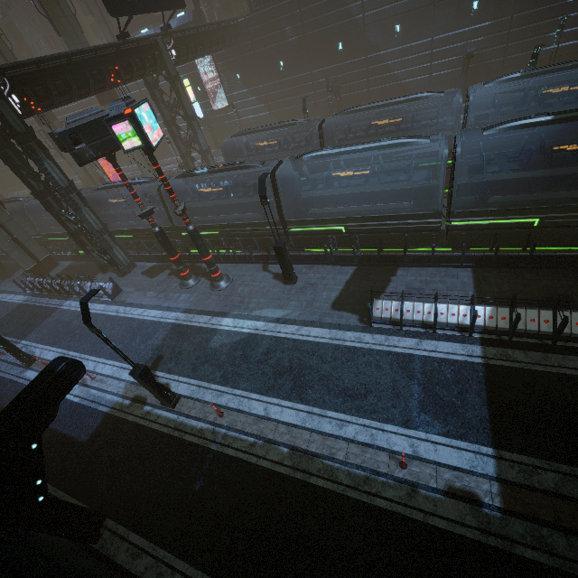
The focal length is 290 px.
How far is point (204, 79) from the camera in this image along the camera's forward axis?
35.9m

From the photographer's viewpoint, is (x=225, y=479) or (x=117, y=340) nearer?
(x=225, y=479)

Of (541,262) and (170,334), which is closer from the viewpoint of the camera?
(541,262)

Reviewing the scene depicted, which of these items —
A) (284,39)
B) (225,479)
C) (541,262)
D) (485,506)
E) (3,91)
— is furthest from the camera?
(284,39)

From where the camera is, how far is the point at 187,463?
32.8 feet

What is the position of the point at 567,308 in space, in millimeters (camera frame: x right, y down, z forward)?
(10168, 709, 10547)

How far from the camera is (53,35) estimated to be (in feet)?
182

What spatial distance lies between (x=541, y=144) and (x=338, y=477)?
15.0 metres

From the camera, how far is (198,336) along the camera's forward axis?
14.5m

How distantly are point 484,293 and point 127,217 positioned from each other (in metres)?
25.7

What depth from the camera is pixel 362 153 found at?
589 inches

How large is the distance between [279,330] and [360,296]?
4.14 m

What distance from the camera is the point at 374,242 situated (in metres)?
15.8

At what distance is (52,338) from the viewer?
1769 centimetres

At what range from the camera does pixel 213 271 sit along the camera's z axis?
1642cm

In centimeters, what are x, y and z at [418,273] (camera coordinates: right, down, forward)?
(616, -75, 1374)

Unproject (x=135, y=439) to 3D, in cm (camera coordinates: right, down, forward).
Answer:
(-593, 583, 1120)

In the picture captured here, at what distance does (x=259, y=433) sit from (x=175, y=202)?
1082 cm

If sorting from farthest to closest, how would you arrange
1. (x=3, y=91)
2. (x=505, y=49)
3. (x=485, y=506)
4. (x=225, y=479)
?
(x=505, y=49) > (x=3, y=91) > (x=225, y=479) > (x=485, y=506)

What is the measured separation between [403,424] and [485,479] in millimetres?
2297

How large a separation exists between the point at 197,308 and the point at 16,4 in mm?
75422

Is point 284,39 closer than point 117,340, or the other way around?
point 117,340

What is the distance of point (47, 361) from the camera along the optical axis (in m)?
16.1
